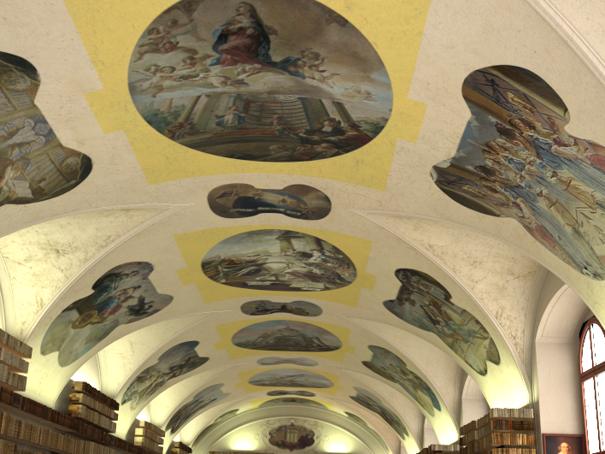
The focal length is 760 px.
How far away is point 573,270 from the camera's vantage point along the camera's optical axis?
11.7 m

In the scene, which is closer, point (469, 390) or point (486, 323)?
point (486, 323)

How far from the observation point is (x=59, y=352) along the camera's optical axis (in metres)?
17.9

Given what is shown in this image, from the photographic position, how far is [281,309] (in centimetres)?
2256

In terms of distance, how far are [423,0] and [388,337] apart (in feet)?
49.5

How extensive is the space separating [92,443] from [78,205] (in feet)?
30.5

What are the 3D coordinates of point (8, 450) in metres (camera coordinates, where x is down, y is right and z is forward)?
(4.35, -5.72, 14.64)

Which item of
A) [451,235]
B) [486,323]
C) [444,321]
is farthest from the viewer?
[444,321]

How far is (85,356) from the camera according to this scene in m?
19.4

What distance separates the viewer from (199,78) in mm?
10926

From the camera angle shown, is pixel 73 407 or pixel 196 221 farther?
pixel 73 407

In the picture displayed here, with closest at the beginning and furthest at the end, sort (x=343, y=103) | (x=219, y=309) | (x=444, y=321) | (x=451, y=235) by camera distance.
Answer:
(x=343, y=103)
(x=451, y=235)
(x=444, y=321)
(x=219, y=309)

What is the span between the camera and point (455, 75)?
32.4ft

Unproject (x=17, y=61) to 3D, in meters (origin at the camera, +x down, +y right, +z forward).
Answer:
(-2.05, -3.56, 9.72)

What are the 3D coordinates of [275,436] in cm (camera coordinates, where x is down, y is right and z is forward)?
(1122, -145, 3999)

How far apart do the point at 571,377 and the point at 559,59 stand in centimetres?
895

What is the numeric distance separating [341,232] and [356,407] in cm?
2291

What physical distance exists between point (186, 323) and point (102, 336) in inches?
141

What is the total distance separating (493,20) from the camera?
8.67m

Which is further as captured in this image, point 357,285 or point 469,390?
point 469,390

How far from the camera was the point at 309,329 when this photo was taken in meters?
24.6

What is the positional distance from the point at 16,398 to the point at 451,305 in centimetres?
944

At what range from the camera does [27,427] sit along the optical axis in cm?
1562
